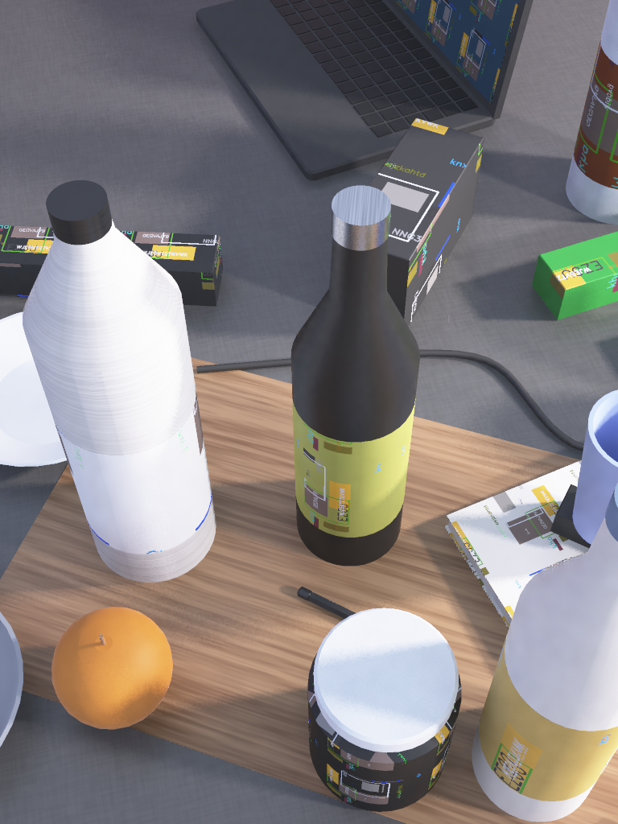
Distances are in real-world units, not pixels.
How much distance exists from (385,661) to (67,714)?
229mm

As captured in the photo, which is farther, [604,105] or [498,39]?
[498,39]

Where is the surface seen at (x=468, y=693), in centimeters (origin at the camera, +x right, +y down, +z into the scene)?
(10.4, 18.4, 68.7)

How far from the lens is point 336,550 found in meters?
0.730

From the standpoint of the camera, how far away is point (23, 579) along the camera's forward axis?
2.429 feet

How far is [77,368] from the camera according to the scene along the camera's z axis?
55.4 cm

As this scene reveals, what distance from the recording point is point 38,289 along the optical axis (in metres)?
0.554

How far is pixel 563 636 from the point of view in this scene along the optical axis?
0.482m

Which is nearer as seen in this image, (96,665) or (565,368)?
(96,665)

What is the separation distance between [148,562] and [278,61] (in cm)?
60.5

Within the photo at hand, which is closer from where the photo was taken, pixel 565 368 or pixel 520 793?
pixel 520 793

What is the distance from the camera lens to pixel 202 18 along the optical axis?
1.142 m

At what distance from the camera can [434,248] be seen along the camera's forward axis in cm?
86.7

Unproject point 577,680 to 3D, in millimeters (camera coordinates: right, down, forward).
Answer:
(124, 124, 486)

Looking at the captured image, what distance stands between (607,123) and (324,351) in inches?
17.18

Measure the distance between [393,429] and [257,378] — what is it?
243 mm

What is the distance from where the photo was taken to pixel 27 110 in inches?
41.97

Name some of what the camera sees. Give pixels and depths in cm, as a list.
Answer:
- box [426, 206]: 84.2 cm
- bottle [121, 390]: 56.9 cm
